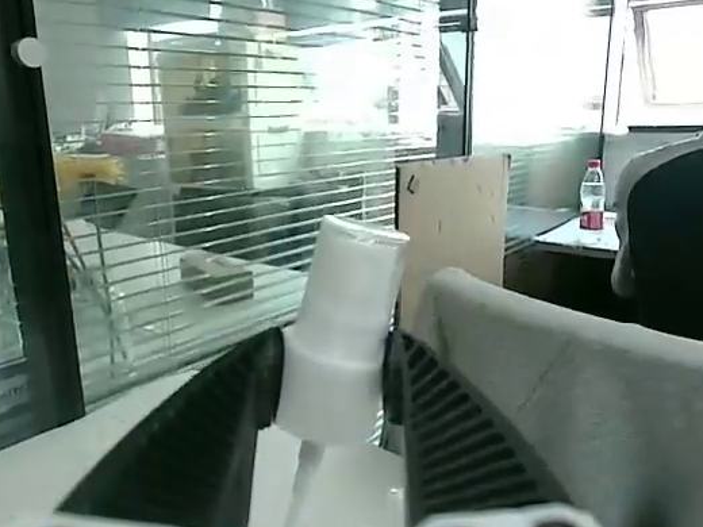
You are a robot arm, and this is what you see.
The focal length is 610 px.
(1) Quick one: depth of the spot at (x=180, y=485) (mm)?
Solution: about 87 mm
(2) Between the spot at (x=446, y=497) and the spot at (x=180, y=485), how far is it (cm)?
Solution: about 3.8 cm
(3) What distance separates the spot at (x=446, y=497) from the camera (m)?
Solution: about 0.084 m
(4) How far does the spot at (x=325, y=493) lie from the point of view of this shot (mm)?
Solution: about 595 mm
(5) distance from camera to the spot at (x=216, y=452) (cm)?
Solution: about 9.5 cm
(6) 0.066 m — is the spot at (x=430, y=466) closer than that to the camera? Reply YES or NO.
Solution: NO
